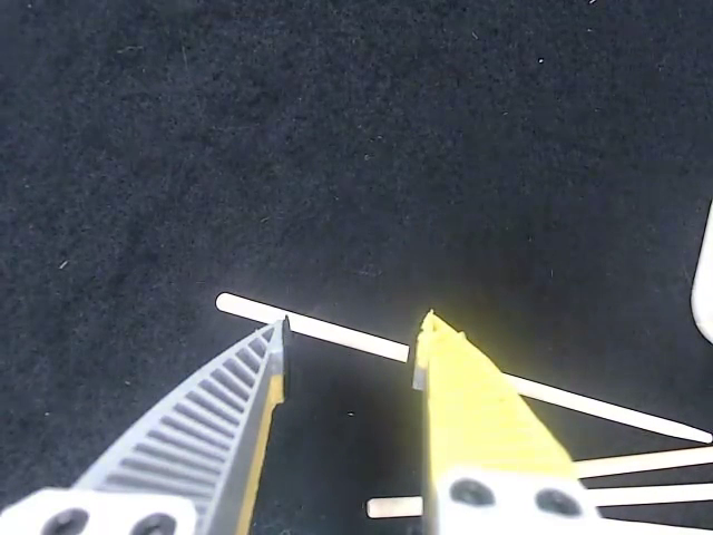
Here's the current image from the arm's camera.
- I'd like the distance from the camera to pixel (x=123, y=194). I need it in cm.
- 16.1 cm
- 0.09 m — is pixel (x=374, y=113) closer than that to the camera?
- No
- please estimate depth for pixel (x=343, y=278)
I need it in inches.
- 6.8 in
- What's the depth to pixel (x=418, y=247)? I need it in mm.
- 180 mm
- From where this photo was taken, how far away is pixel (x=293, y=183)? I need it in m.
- 0.173 m
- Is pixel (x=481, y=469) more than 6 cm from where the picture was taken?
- Yes
